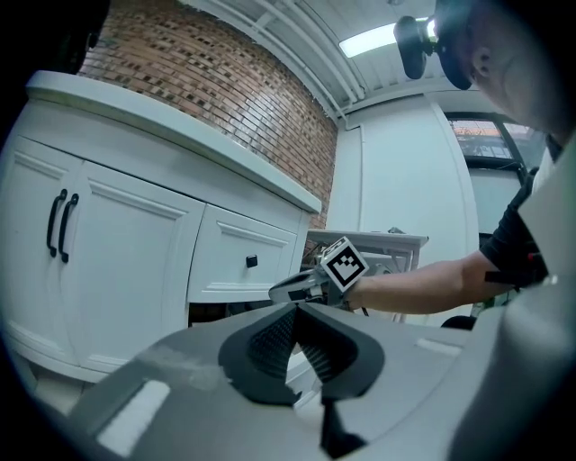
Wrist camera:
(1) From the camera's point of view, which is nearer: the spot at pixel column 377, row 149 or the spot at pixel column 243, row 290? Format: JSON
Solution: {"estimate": "spot at pixel column 243, row 290"}
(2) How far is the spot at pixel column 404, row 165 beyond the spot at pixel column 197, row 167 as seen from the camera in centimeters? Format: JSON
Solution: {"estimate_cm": 69.6}
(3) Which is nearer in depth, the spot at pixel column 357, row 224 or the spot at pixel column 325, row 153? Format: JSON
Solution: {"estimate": "spot at pixel column 357, row 224"}
